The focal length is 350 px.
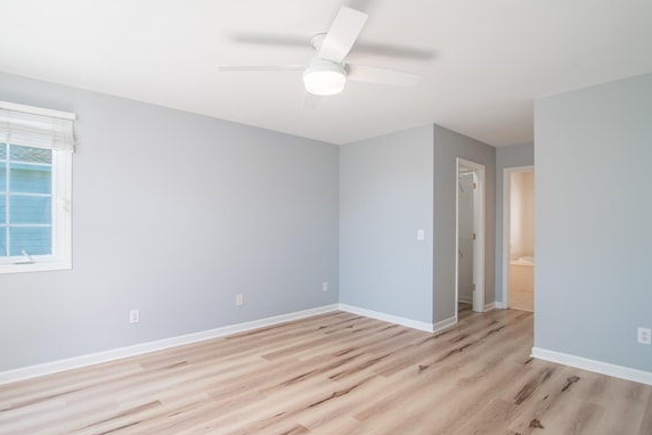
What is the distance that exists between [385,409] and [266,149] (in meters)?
3.14

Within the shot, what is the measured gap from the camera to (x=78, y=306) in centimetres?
292

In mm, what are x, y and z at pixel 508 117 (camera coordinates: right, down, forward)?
(2001, -1092, 3911)

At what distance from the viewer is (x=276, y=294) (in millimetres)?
4380

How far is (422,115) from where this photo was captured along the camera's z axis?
12.6ft

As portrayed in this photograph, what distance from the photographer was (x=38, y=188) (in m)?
2.86

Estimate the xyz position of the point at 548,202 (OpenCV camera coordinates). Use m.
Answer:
(2.06, -0.14, 3.30)

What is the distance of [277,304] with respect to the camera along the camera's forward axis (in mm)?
4385

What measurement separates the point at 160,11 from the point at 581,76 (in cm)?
314

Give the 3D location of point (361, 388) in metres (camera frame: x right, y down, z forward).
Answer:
(0.27, 1.32, 2.65)

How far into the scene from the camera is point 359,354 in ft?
11.0

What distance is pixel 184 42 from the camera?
2.30 meters

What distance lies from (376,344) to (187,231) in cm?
233

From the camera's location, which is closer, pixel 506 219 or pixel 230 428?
pixel 230 428

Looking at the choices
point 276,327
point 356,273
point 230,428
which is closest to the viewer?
point 230,428

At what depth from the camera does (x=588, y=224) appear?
3.08 metres

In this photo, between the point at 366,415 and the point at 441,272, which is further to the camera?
the point at 441,272

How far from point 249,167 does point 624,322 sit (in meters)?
3.85

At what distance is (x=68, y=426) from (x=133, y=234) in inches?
65.6

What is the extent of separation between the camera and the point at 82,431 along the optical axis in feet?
6.63

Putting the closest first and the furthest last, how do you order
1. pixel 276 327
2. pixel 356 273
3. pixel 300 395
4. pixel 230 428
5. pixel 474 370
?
1. pixel 230 428
2. pixel 300 395
3. pixel 474 370
4. pixel 276 327
5. pixel 356 273

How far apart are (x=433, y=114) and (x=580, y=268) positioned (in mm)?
2005

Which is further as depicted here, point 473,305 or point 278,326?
point 473,305
